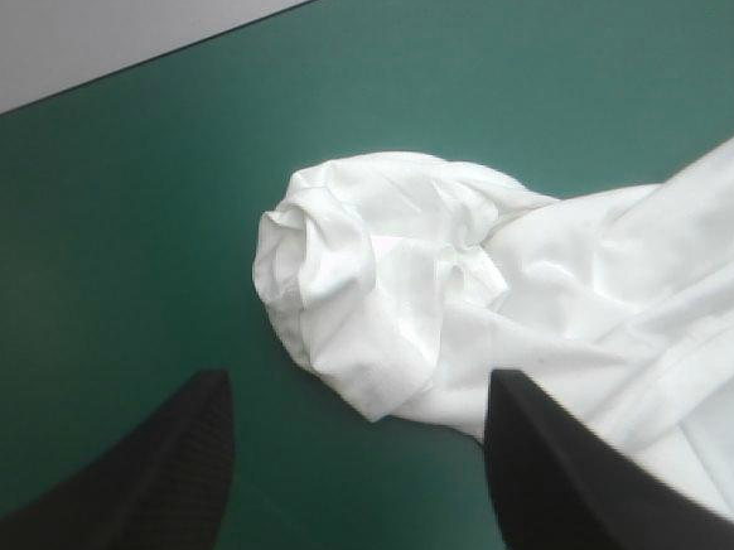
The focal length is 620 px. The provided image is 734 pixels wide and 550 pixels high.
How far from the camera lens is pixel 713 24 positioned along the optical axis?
0.356 metres

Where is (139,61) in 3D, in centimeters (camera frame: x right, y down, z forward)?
(-13.8, -13.0, 37.3)

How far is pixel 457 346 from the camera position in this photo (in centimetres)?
30.9

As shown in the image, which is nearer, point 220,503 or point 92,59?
point 220,503

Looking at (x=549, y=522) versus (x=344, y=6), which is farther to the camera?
(x=344, y=6)

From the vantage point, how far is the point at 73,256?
0.342 metres

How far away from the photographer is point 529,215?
31.9cm

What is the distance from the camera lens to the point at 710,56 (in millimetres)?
351

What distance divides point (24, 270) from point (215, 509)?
285 millimetres

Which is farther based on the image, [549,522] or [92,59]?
[92,59]

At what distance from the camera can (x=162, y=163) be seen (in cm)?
35.4

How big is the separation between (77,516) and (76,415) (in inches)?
10.95

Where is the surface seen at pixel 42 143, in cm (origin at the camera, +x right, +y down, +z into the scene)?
(-18.9, -7.7, 36.1)

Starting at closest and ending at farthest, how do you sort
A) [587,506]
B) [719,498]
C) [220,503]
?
1. [587,506]
2. [220,503]
3. [719,498]

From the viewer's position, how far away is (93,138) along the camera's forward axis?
360 millimetres

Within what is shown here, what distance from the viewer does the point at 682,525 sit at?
0.232 feet

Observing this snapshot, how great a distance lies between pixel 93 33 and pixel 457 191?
24.7 cm

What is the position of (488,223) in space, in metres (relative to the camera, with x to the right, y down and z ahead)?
(0.063, -0.026, 0.321)

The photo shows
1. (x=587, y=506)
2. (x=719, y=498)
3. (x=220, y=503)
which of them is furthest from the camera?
(x=719, y=498)

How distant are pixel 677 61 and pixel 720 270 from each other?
0.128 meters

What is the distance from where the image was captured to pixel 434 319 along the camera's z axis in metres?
0.301

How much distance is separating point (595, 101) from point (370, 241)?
15.9 cm

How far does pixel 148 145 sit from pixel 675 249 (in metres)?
0.288
